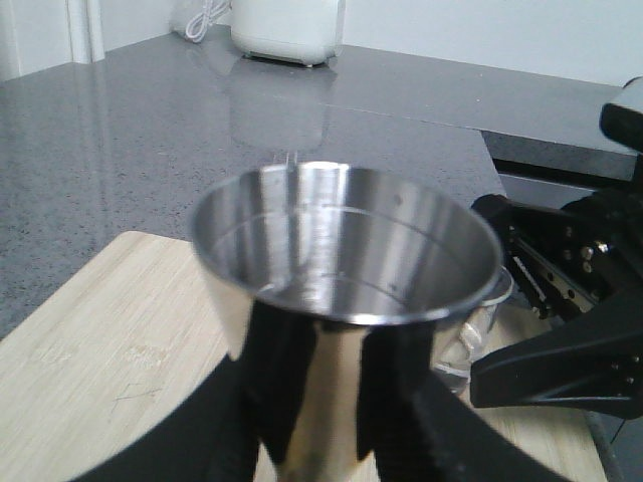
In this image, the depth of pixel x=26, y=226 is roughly 35.6 cm.
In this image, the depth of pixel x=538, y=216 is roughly 27.1 cm.
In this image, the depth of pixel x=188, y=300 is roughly 27.8 cm.
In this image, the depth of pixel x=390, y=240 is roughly 11.3 cm.
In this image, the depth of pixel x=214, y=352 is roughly 24.6 cm.
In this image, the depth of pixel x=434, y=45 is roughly 120.6 cm.
